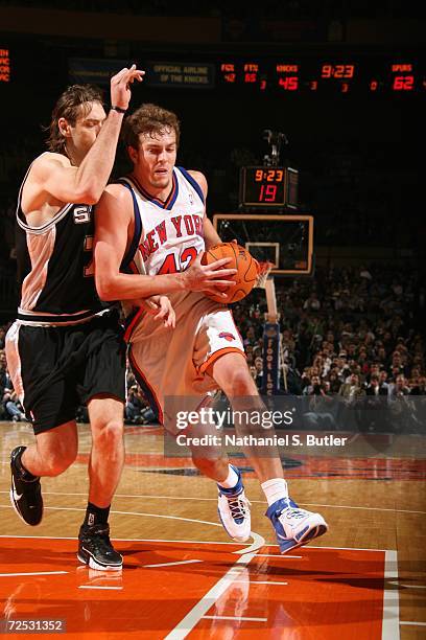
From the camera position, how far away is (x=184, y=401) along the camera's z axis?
192 inches

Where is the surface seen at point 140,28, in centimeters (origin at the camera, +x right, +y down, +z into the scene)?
(-170, -680, 2186)

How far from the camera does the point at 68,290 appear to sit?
4469 millimetres

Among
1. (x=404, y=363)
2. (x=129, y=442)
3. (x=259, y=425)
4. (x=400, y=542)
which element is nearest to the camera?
(x=259, y=425)

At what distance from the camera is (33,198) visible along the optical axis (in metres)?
4.37

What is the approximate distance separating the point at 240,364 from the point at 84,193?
1058 mm

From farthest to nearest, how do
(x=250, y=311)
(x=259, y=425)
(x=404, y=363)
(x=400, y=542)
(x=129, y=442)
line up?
(x=250, y=311) → (x=404, y=363) → (x=129, y=442) → (x=400, y=542) → (x=259, y=425)

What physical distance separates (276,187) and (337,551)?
363 inches

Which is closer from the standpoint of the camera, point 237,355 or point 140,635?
point 140,635

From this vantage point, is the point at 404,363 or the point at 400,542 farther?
the point at 404,363

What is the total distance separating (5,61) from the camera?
20.2 meters

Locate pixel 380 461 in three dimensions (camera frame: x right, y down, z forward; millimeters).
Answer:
(2012, 1698, 11219)

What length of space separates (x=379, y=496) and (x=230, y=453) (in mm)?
3820

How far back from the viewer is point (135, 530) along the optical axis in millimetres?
5922

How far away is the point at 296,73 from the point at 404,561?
660 inches

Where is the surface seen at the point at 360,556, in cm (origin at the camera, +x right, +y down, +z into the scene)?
(80, 129, 509)

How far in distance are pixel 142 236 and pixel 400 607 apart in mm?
2075

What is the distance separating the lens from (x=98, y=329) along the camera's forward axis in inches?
179

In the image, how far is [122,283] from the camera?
4301mm

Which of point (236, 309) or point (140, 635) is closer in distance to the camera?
point (140, 635)

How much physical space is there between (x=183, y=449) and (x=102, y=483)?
7.78 m

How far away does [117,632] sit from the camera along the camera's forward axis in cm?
337

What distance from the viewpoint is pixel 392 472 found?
1012 centimetres
